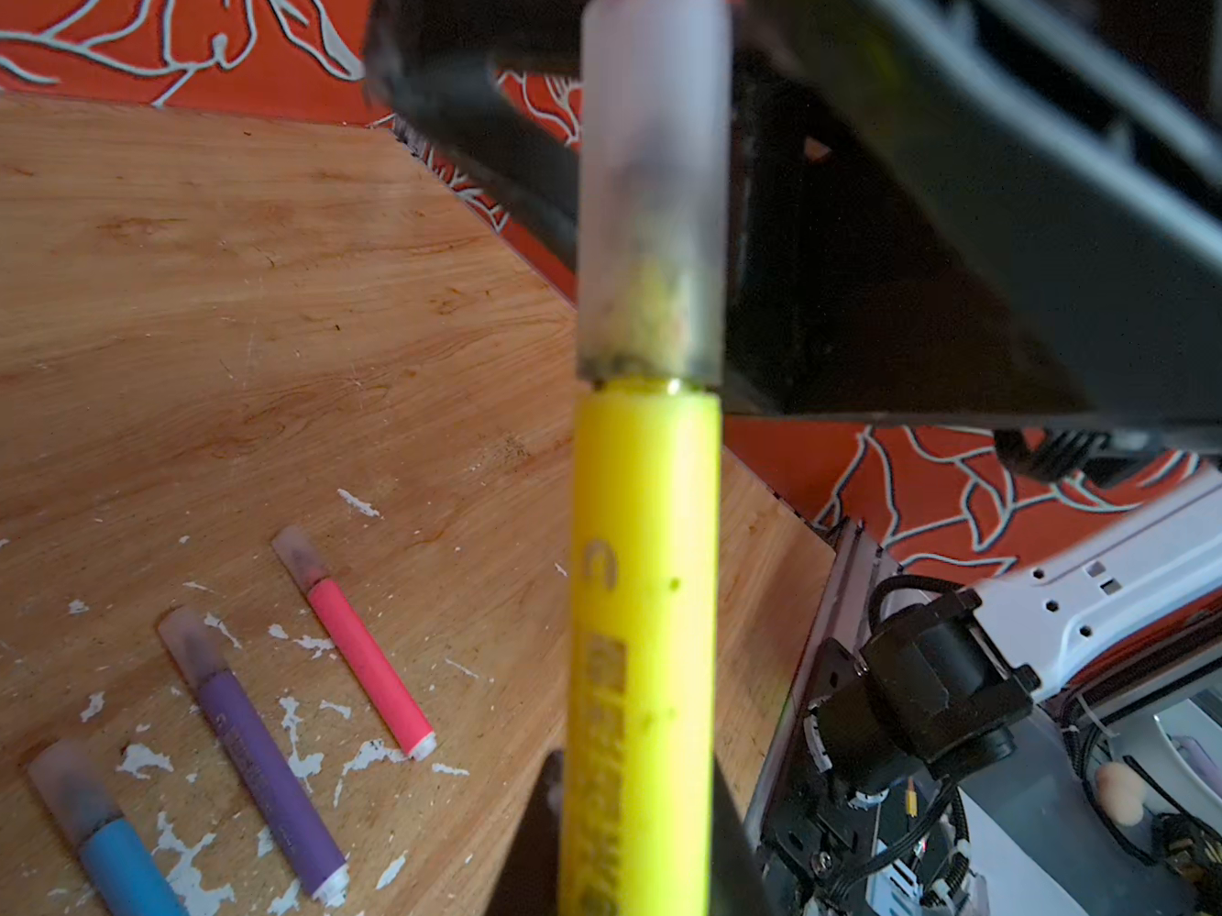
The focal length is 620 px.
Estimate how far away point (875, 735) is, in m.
0.392
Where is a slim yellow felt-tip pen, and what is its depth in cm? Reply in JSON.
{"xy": [633, 854], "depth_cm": 5.6}
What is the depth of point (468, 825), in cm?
29.3
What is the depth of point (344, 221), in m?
0.579
